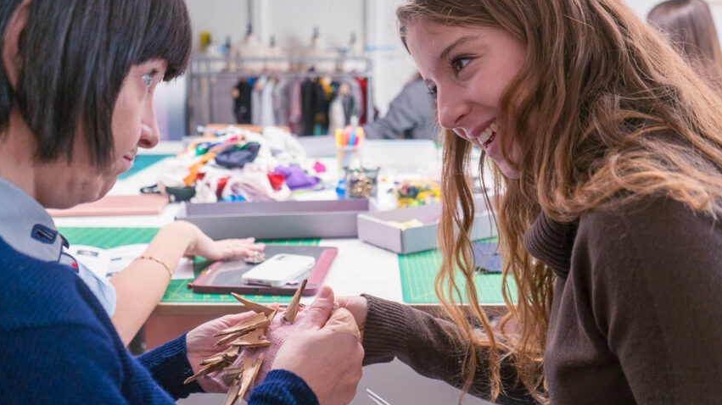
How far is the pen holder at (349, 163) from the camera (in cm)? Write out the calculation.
Edges: (344, 147), (344, 178)
Actual span across the line of sight ≈ 13.5 cm
Span in the image = 178 − 147 = 31 px
Focal length ≈ 670 px
Distance = focal length × actual span ÷ span in the image = 670 × 13.5 ÷ 31 = 291.8 cm
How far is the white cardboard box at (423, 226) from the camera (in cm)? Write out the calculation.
Edges: (357, 236), (494, 220)
Actual span across the line of sight ≈ 39.4 cm
Span in the image = √((494 − 357)² + (236 − 220)²) = 138 px
Distance = focal length × actual span ÷ span in the image = 670 × 39.4 ÷ 138 = 191.3 cm
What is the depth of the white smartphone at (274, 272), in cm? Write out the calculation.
Edges: (244, 273), (310, 273)
Actual span across the line of sight ≈ 15.7 cm
Span in the image = 310 − 244 = 66 px
Distance = focal length × actual span ÷ span in the image = 670 × 15.7 ÷ 66 = 159.4 cm
